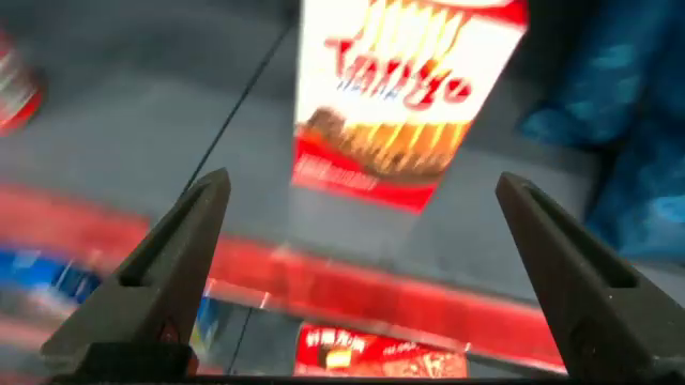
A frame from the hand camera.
please estimate depth for pixel x=500, y=224
Tell me briefly. Looks like 0.257 metres.
please estimate depth for pixel x=146, y=295
Tell me briefly. Looks like 0.071 metres.
please estimate depth for pixel x=654, y=27
Tell me briefly. Looks like 0.257 metres.
please estimate depth for pixel x=416, y=230
Tell me briefly. Looks like 0.244 metres.
please estimate depth for pixel x=373, y=27
Tell me briefly. Looks like 0.164 metres.
please estimate depth for pixel x=268, y=176
Tell me briefly. Looks like 0.262 metres.
How far is pixel x=654, y=27 to pixel x=373, y=27? Answer in a sentence. I get 0.240 metres.
Q: distance between pixel x=146, y=295 and pixel x=500, y=224? Tell me briefly. Estimated: 0.243 metres.
